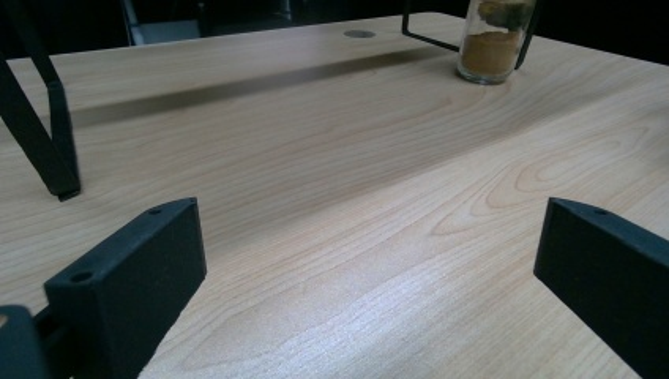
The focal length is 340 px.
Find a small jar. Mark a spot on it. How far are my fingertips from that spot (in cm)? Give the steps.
Where the fingertips would meet: pixel (364, 213), depth ≈ 11.4 cm
Small jar: pixel (491, 41), depth ≈ 42.5 cm
Ahead = object depth − fingertip depth = 42.5 − 11.4 = 31.1 cm
Right of the fingertips ≈ 18.6 cm
Down from the fingertips ≈ -19.3 cm
Straight-line distance = √(ahead² + right² + down²) = √(31.1² + 18.6² + (-19.3)²) = 41.1 cm
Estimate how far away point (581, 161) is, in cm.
30.5
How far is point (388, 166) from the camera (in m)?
0.288
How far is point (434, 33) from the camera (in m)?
0.691
